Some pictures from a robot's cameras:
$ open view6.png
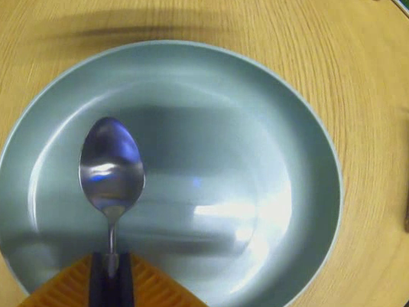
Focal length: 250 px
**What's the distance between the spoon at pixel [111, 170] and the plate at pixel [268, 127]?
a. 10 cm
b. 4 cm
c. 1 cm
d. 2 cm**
a

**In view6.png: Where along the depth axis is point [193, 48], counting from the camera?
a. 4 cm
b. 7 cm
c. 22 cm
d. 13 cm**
d

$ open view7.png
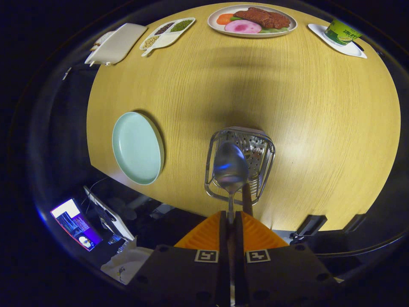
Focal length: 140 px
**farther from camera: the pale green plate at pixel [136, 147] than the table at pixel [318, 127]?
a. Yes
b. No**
a

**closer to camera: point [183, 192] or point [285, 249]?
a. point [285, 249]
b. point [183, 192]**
a

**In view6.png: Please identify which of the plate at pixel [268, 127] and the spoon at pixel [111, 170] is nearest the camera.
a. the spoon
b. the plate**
a

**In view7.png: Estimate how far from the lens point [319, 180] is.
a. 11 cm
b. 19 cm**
b

